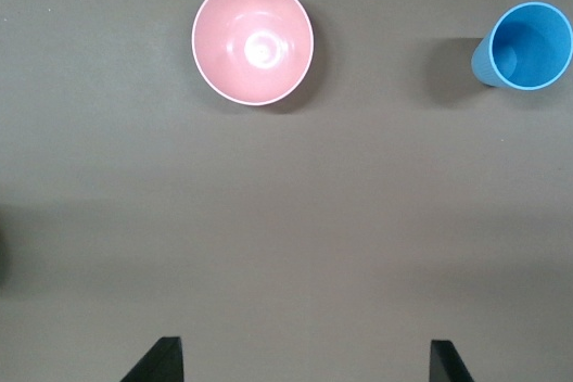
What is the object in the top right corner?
a blue cup

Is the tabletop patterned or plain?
plain grey

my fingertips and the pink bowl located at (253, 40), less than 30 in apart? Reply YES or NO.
YES

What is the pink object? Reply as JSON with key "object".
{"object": "bowl"}

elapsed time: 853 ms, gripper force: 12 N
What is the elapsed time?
853 ms

